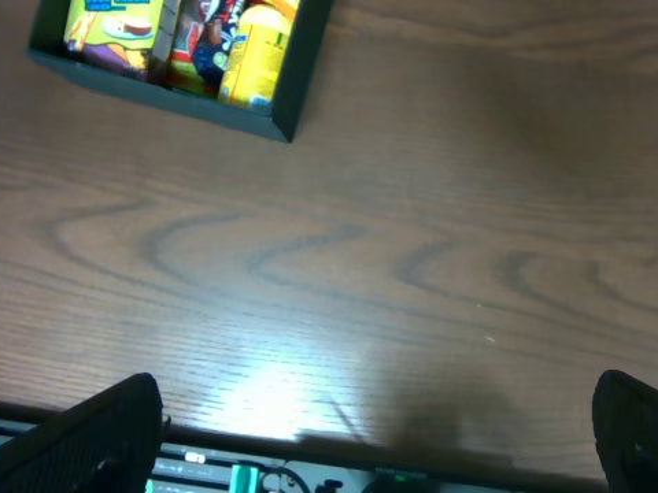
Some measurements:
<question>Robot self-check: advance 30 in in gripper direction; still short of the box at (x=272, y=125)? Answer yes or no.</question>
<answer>no</answer>
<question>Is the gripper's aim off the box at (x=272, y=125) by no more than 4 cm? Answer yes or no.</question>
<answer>no</answer>
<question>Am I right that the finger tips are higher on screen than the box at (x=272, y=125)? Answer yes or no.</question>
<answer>no</answer>
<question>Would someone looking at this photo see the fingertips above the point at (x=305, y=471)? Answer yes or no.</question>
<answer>yes</answer>
